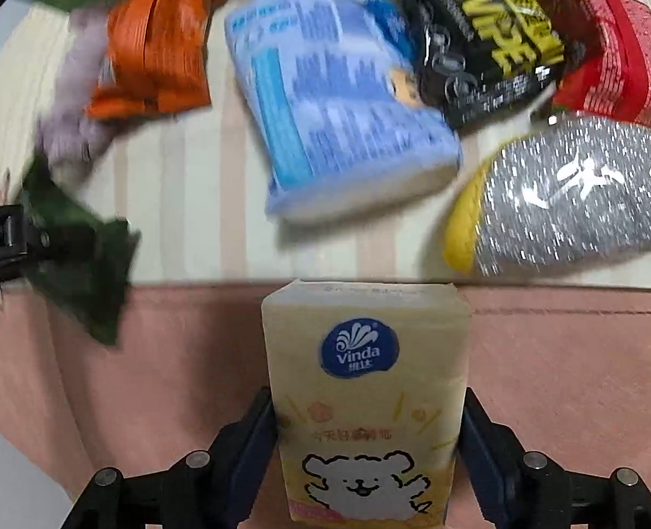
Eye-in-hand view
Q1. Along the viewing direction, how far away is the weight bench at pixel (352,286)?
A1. Weight bench not visible

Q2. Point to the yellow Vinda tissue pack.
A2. (368,406)

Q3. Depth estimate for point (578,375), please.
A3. About 10.9 cm

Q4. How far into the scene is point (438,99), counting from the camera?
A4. About 10.3 cm

